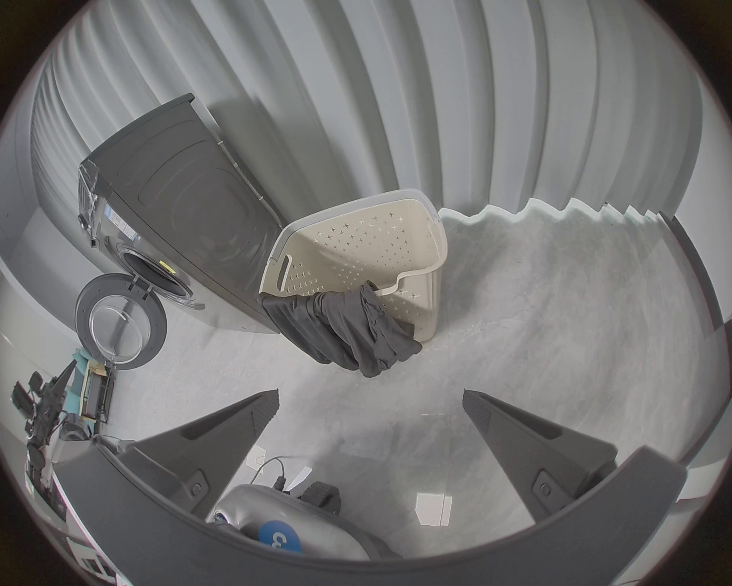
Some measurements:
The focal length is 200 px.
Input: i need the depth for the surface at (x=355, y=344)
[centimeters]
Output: 39.0
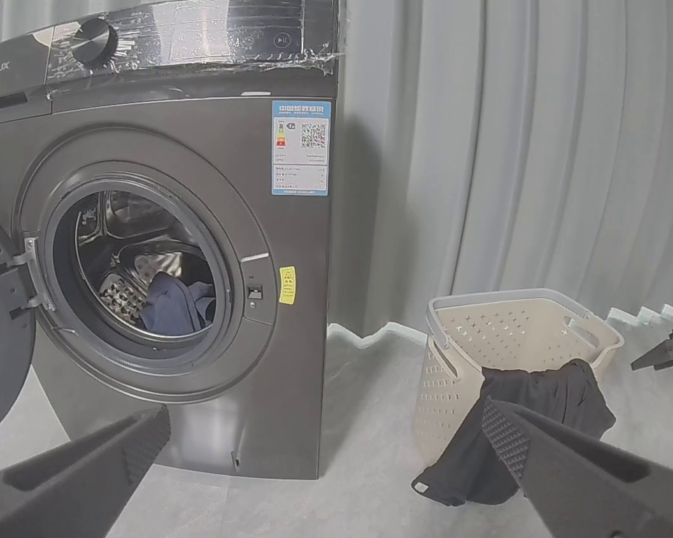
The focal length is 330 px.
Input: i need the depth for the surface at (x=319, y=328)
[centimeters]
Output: 46.5
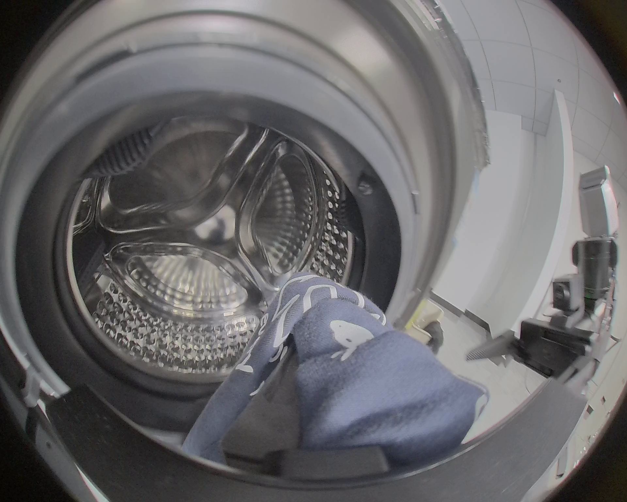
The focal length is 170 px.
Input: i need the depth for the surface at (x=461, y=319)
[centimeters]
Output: 166.1
